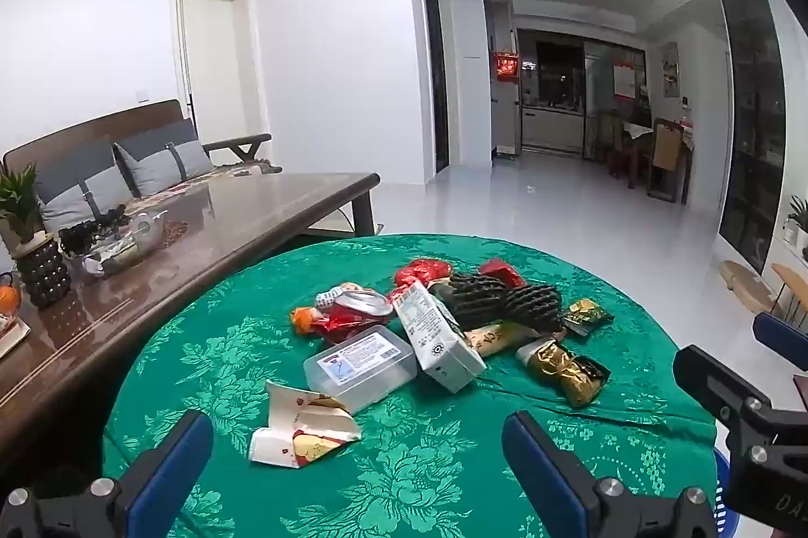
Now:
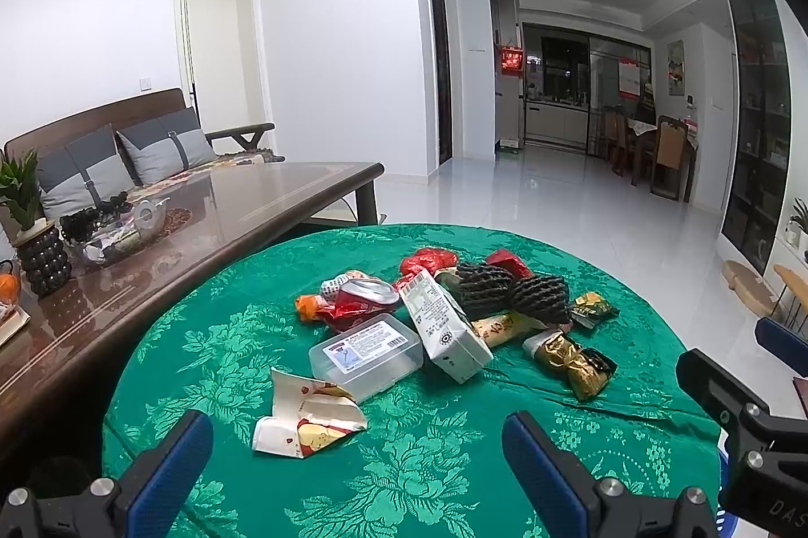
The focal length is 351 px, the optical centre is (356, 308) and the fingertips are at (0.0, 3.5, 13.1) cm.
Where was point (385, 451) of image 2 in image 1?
[378, 461]
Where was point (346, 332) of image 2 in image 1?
[341, 344]
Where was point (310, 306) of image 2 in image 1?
[305, 319]
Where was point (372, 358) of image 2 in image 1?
[366, 370]
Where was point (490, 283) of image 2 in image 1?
[482, 293]
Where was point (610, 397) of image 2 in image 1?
[604, 403]
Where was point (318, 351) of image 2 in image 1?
[313, 363]
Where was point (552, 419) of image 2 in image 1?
[546, 426]
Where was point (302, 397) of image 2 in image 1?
[297, 408]
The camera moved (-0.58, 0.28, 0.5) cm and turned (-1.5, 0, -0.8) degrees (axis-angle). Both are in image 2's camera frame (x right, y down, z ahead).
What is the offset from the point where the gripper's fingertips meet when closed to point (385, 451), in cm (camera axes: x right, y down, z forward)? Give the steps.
In image 1: (378, 461)
Lens distortion: small
Without the rotation = (378, 461) rotated by (1.5, 0, 0.8) degrees = (376, 450)
Shift in x = 376 - 385 = -9 px, too small to triangulate
Depth ≈ 24.7 cm
Right of the camera ≈ 2.2 cm
Down from the camera ≈ 10.7 cm
From the fingertips = (right, down, depth) - fingertips = (2.2, 10.7, 24.7) - (0.0, 3.5, 13.1) = (2.2, 7.2, 11.6) cm
Would closing now pinch that exact spot? no
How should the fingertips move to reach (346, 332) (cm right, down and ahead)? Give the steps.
In image 1: (341, 344)
Lens distortion: small
Without the rotation = (341, 344) rotated by (1.5, 0, 0.8) degrees = (341, 335)
Shift in x = 341 - 346 = -5 px, too small to triangulate
Depth ≈ 32.1 cm
Right of the camera = (x - centre x) · depth / focal length = (346 - 356) · 32.1 / 351 = -0.9 cm
Down from the camera = (y - centre y) · depth / focal length = (332 - 308) · 32.1 / 351 = 2.2 cm
From the fingertips = (right, down, depth) - fingertips = (-0.9, 2.2, 32.1) - (0.0, 3.5, 13.1) = (-0.9, -1.3, 19.0) cm
Would closing now pinch that exact spot? no
